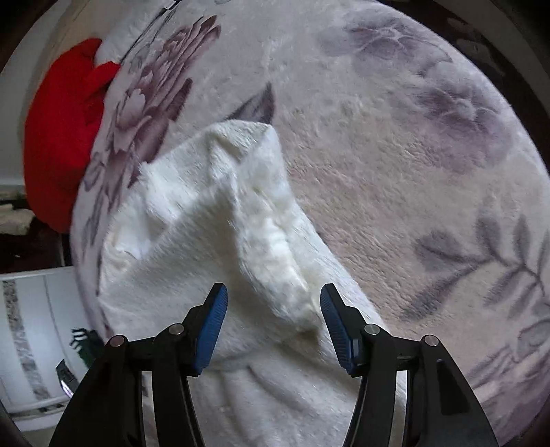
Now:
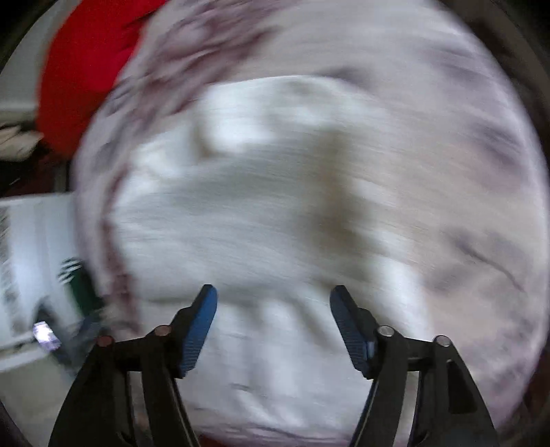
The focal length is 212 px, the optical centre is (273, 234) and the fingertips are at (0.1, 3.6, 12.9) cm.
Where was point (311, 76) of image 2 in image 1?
[228, 118]
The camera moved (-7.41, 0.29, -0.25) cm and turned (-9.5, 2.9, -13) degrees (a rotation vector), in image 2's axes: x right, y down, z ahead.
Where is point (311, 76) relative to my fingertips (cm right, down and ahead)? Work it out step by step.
Same point in image 1: (228, 118)
Lens distortion: too large to triangulate
Depth by eye: about 19.9 cm
Right of the camera: about 4.6 cm
Down from the camera: about -19.0 cm
Offset = (right, down, depth) - fingertips = (4.6, -19.0, 19.9) - (0.1, 3.6, 12.9) = (4.5, -22.6, 7.0) cm
If I closed now, would that point be between the fingertips? no
